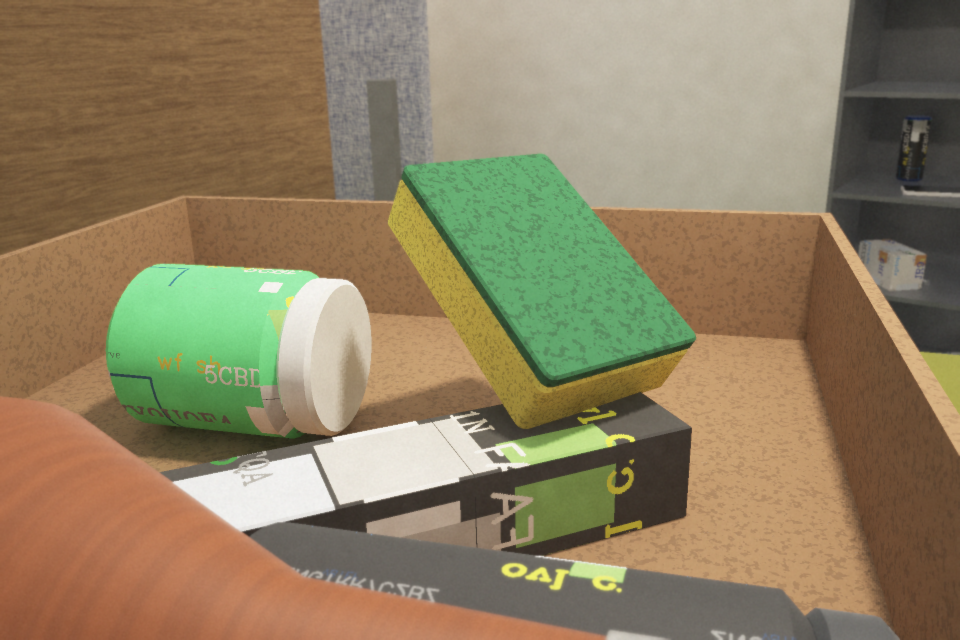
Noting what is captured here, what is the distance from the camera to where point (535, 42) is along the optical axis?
4000 millimetres

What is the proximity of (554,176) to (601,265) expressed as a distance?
0.054 meters

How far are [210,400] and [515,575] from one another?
0.214m

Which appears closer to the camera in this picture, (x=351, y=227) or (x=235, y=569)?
(x=235, y=569)

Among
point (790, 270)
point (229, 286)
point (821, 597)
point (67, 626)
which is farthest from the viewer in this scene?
point (790, 270)

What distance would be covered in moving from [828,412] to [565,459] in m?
0.170

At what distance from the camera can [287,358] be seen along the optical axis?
0.329 metres

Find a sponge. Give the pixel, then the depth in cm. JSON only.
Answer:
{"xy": [536, 285], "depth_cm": 29.7}

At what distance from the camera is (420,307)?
52.0cm

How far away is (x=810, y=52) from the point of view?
10.846 feet

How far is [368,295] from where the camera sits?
527mm

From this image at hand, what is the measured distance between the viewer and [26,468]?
0.391 feet

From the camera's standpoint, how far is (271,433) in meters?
0.350

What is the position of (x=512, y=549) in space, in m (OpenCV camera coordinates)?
(0.011, 0.077, 0.275)

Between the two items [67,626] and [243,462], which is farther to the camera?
[243,462]

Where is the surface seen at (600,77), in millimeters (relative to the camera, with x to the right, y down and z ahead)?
(565, -1138, 3857)

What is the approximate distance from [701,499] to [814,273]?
0.193 metres

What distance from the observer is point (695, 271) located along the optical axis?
0.468 meters
